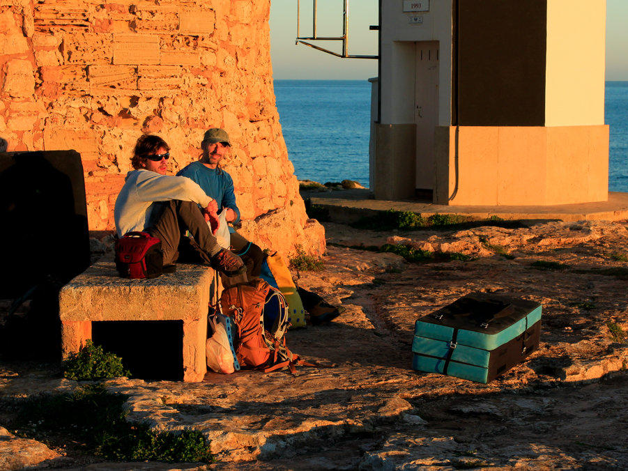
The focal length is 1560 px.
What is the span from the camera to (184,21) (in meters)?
16.0

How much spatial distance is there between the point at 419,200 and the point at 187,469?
22.8m

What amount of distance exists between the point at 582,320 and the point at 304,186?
2578cm

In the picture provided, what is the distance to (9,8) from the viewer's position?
14770 millimetres

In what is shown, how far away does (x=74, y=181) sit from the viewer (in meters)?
14.5

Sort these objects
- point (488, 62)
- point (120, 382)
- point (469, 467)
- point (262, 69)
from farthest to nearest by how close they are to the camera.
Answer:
1. point (488, 62)
2. point (262, 69)
3. point (120, 382)
4. point (469, 467)

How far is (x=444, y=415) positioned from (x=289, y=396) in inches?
40.0

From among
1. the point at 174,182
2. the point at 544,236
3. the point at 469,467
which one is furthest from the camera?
the point at 544,236

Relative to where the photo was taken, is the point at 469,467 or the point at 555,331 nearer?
the point at 469,467

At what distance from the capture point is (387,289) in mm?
17829

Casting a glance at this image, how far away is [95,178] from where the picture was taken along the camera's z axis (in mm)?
15357

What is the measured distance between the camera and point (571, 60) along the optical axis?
92.2ft

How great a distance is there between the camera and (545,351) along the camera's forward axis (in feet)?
41.6

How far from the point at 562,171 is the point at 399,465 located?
2132 centimetres

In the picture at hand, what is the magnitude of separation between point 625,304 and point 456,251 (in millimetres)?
6444

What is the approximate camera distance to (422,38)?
94.9 feet

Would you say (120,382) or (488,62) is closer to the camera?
(120,382)

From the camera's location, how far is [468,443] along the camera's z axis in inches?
342

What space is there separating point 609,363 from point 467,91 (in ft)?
53.4

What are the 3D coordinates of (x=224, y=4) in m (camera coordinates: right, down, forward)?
(-0.97, -2.49, 16.84)

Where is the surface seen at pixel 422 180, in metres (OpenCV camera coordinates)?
(2.13, -1.09, 30.88)

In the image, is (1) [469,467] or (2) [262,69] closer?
(1) [469,467]

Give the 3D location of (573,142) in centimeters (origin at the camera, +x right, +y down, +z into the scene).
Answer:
(472, -169, 2846)
